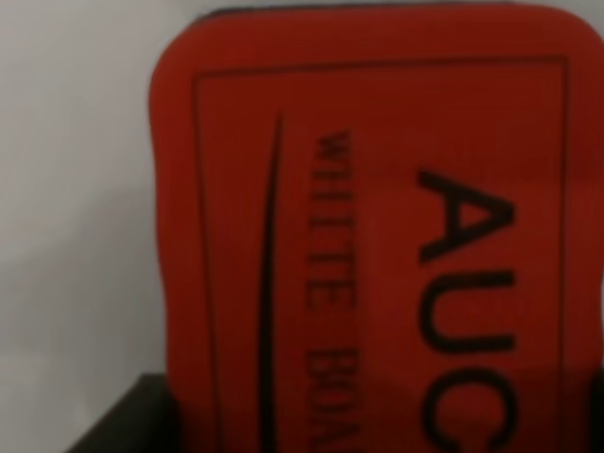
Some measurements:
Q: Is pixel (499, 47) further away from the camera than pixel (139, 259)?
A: no
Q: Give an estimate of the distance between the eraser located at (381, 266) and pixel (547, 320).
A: around 0.9 in
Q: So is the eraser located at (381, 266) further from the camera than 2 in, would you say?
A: yes
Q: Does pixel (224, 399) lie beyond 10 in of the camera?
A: no
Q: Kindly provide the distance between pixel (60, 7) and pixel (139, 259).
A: around 1.5 in
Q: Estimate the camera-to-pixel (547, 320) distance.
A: around 4.3 in
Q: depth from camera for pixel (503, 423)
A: around 4.4 in
